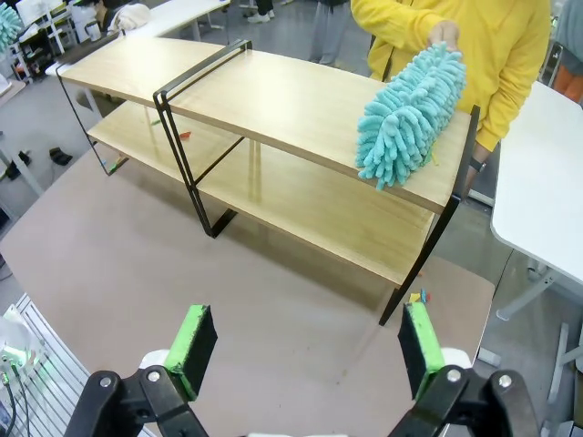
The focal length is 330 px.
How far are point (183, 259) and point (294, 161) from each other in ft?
0.995

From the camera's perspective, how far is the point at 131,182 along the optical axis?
2.583 ft

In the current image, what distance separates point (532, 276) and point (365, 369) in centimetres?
140.0

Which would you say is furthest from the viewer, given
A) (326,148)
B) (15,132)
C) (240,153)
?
(15,132)

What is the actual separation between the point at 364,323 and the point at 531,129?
96.4 centimetres

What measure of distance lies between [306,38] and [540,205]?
2686 mm

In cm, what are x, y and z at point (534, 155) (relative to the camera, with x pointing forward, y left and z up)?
(83.0, -78.5, 23.3)

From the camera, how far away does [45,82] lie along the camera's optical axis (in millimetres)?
3269

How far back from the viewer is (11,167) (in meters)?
2.066

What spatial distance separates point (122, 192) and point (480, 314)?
0.854 m

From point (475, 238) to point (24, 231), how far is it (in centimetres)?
189.4

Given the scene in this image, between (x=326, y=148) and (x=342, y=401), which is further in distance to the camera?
(x=342, y=401)

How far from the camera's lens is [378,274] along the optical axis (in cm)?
44.0

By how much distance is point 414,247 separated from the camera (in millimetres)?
464

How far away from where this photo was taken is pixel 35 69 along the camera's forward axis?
306.3cm

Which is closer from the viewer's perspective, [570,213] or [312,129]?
[312,129]

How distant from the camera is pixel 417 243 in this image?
1.532 feet

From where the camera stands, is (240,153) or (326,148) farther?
(240,153)

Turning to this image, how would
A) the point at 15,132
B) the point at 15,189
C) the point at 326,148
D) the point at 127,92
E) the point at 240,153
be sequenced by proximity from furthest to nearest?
the point at 15,132, the point at 15,189, the point at 240,153, the point at 127,92, the point at 326,148

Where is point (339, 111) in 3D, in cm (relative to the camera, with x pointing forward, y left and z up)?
(38.6, -6.5, 14.3)

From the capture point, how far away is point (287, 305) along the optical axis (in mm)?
604

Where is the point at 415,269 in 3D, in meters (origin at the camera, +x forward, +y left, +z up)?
(0.406, -0.167, -0.053)

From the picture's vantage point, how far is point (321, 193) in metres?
0.539
